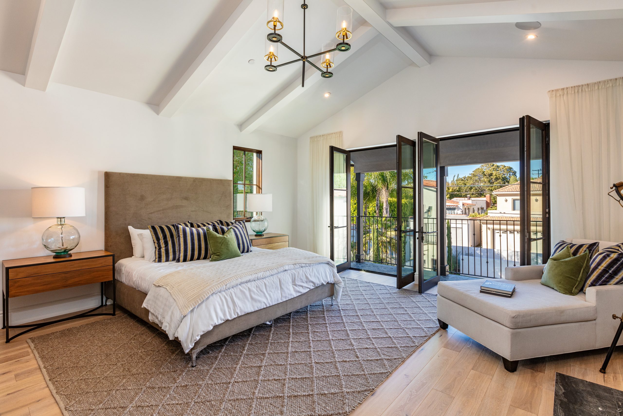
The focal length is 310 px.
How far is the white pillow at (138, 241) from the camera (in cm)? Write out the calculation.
Endpoints: (138, 229), (138, 257)
Actual size ≈ 32.8 cm
Size in the image = 257 - 229 = 28 px
Distance from the camera = focal length × actual size / size in the image = 310 × 32.8 / 28 = 363.1 cm
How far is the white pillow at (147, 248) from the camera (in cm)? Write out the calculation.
Endpoints: (143, 232), (152, 262)
Actual size ≈ 34.4 cm
Size in the image = √((152 - 143)² + (262 - 232)²) = 31 px
Distance from the camera = focal length × actual size / size in the image = 310 × 34.4 / 31 = 344.0 cm
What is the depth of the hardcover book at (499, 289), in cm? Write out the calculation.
Endpoints: (481, 285), (514, 291)
Actual size ≈ 27.9 cm
Size in the image = √((514 - 481)² + (291 - 285)²) = 34 px
Distance from the camera = focal length × actual size / size in the image = 310 × 27.9 / 34 = 254.4 cm
